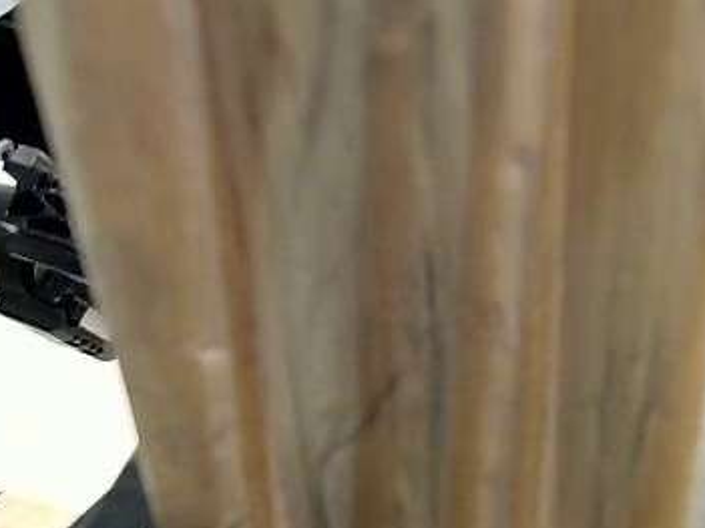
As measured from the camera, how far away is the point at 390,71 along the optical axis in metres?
0.047

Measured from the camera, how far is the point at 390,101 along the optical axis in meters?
0.047

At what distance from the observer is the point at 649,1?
0.144 ft

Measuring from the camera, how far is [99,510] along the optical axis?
62 millimetres

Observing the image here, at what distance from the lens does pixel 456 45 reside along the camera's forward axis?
0.150ft

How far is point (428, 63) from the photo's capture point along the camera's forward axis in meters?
0.046

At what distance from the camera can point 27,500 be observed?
1.064 ft

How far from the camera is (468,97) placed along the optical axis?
46 mm
